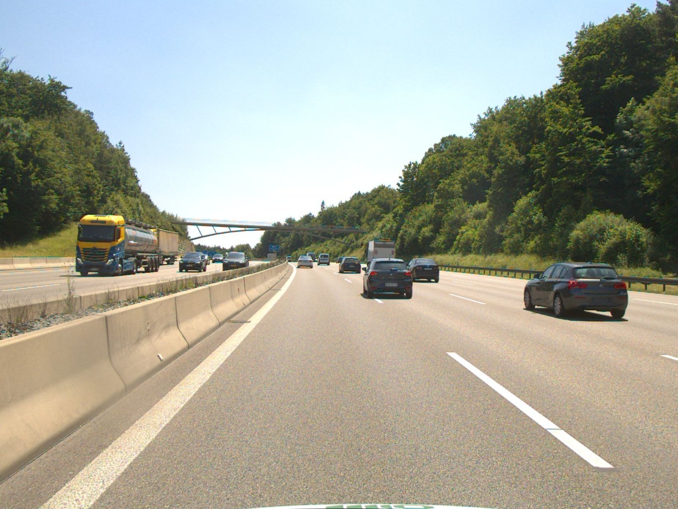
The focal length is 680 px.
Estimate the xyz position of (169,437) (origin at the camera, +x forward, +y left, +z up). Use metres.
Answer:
(5.67, 1.40, -1.44)

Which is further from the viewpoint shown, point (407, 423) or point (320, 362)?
point (320, 362)

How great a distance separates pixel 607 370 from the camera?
371 inches

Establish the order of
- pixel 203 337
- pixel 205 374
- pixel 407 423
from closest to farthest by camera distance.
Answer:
pixel 407 423 → pixel 205 374 → pixel 203 337

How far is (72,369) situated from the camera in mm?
6247

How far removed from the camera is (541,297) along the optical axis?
20.0m

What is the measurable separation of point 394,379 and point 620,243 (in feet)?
164

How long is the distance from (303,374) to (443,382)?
1834 mm

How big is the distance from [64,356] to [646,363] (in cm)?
817

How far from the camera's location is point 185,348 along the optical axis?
10573mm

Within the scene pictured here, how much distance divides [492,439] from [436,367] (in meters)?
3.68

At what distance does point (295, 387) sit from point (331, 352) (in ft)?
10.0

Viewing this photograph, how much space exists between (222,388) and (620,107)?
74604mm

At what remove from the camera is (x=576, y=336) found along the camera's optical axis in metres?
13.6

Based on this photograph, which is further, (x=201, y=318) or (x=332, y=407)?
(x=201, y=318)

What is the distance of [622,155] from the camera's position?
6506 cm

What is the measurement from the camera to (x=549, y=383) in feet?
27.7

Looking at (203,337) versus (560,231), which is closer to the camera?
(203,337)

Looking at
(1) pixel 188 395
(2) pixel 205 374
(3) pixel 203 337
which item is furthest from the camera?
(3) pixel 203 337

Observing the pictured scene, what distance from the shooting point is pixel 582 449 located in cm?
549

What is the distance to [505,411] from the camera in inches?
272

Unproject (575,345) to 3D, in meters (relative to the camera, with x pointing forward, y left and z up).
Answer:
(12.24, -4.24, -1.55)

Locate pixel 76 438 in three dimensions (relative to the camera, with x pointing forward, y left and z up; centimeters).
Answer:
(562, 215, -143)
